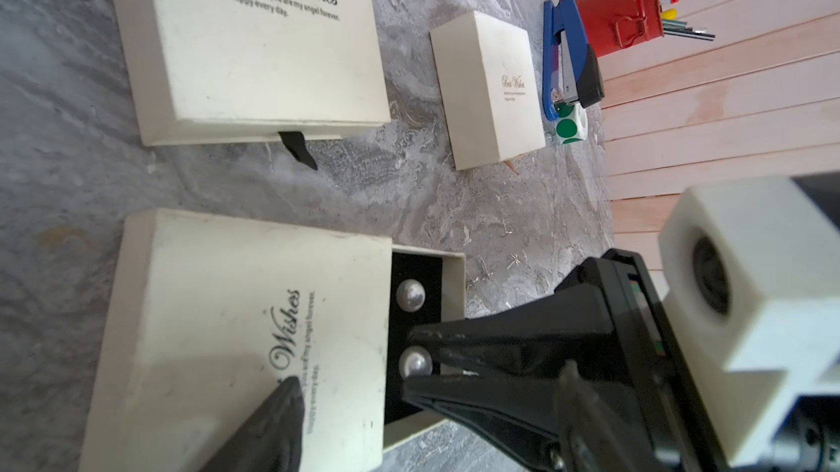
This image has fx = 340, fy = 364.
For a straight-on approach to the stapler at (572, 59), shift the end effector 16.6cm right and 4.2cm up.
The gap from the gripper tips to the sticker roll at (569, 128) is around 38.2cm.
Along the tool axis, the stapler at (572, 59) sits beyond the tool tip by 35.3cm.
